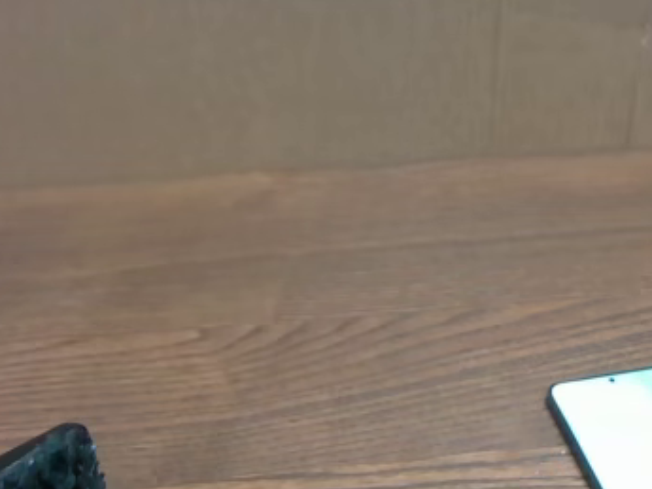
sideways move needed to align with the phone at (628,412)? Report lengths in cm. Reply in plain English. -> For the fingers to line up with the phone at (628,412), the hand should shift 11.8 centimetres right.
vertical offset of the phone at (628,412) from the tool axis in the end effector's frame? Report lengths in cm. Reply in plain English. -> The up/down move of the end effector in its own frame that lines it up with the phone at (628,412) is 14.5 centimetres down.
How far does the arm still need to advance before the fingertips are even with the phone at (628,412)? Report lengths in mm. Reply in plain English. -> The approach depth from the fingertips to the phone at (628,412) is about 175 millimetres.
